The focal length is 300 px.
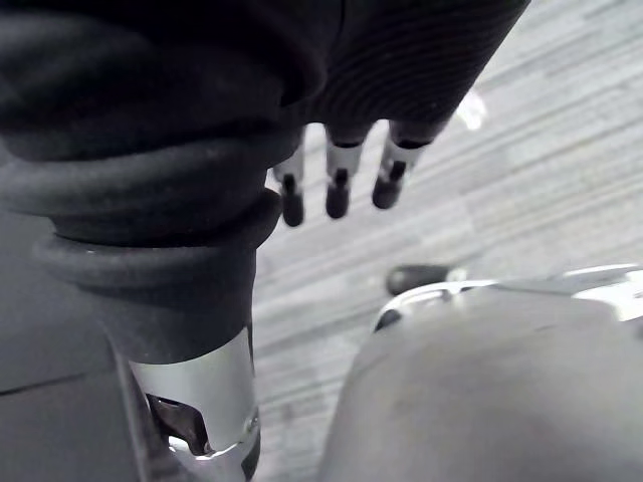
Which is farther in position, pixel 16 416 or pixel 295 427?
pixel 295 427

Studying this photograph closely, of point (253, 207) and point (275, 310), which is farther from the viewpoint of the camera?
point (275, 310)

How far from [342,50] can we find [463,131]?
0.576 metres

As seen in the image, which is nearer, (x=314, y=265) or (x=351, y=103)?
(x=351, y=103)

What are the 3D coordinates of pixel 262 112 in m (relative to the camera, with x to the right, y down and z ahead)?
(-0.008, -0.022, 0.049)

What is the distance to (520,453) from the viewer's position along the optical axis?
137mm

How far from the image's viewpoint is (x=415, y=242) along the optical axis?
1.814ft

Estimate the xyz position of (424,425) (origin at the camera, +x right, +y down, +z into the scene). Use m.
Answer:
(0.041, 0.064, 0.113)

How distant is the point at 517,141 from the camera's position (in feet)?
1.683

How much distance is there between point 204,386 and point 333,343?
0.534 metres

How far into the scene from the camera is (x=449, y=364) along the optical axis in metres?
0.134

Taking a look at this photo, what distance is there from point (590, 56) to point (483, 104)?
0.171 meters

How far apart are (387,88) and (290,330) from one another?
57.4cm

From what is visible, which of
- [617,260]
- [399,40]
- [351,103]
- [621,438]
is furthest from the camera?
[617,260]

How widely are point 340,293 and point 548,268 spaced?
34.3 cm

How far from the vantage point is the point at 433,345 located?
147 mm

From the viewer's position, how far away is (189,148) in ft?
0.147

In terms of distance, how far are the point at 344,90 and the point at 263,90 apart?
0.041 m

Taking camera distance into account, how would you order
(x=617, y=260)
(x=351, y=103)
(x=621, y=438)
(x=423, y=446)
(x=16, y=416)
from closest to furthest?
(x=351, y=103), (x=423, y=446), (x=621, y=438), (x=16, y=416), (x=617, y=260)

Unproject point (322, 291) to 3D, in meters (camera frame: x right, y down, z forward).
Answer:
(0.018, 0.076, 0.602)

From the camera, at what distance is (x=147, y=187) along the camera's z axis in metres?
0.045

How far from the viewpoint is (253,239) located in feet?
0.219

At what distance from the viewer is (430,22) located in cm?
6.0
